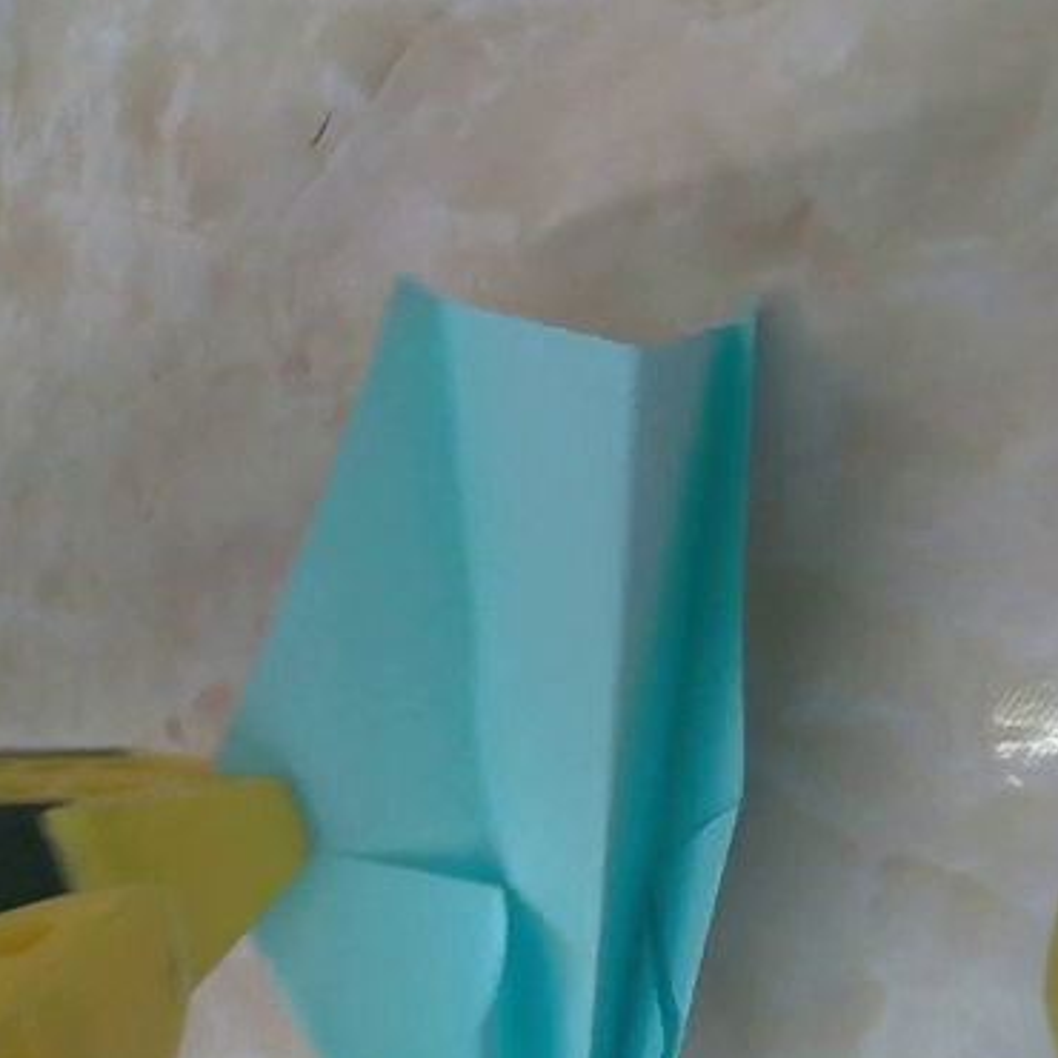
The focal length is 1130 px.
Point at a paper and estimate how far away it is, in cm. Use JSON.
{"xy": [493, 693], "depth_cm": 16.2}
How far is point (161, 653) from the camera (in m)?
0.330
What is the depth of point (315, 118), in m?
0.307
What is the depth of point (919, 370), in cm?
19.2
